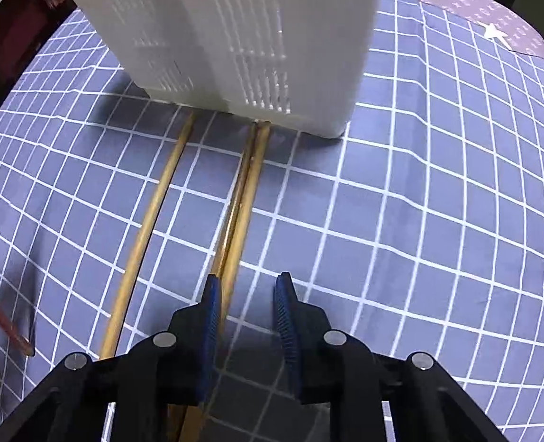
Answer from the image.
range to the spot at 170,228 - 150 mm
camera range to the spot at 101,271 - 146 mm
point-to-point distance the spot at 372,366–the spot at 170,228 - 120 mm
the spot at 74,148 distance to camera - 172 mm
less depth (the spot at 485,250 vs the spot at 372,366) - The spot at 372,366
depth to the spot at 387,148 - 151 mm
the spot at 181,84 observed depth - 144 mm
